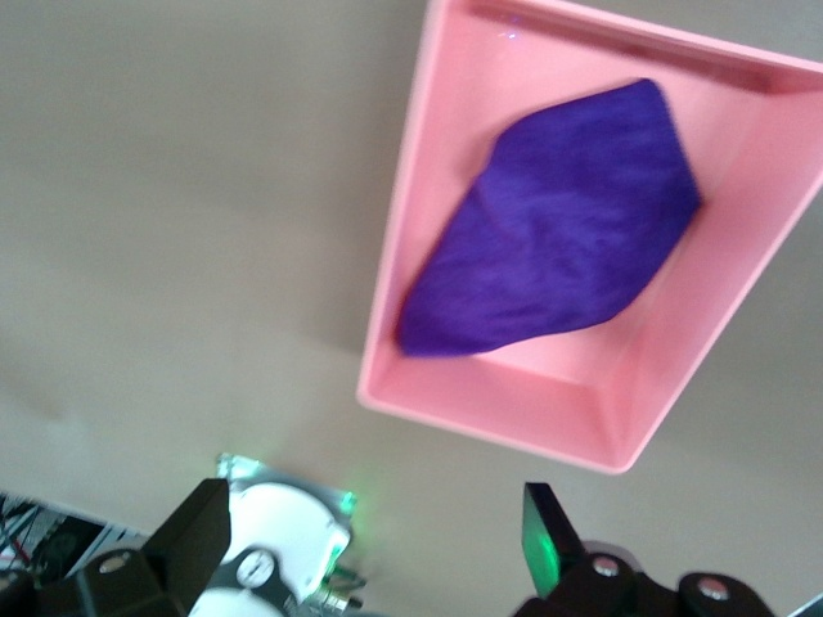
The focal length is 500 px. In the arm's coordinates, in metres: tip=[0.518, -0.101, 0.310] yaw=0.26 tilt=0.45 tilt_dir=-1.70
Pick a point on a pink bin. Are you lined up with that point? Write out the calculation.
Pink bin: at (581, 397)
Going straight down, the gripper lands at: (460, 201)
Offset right in the picture ≈ 0.128 m
Offset up in the picture ≈ -0.191 m
Picture right, in the arm's axes = (cos(yaw), sin(yaw)) = (cos(0.26), sin(0.26)) = (0.966, 0.257)
Picture up, in the arm's axes = (-sin(yaw), cos(yaw)) = (-0.257, 0.966)
Move = offset right × picture right + offset up × picture up = 0.128 × (0.966, 0.257) + (-0.191) × (-0.257, 0.966) = (0.173, -0.152) m
Goal = tip + move = (0.518, -0.101) + (0.173, -0.152) = (0.691, -0.253) m
Length of the move = √(0.173² + (-0.152)²) = 0.230 m
Lined up (within 0.02 m)? 0.230 ≥ 0.02, so no
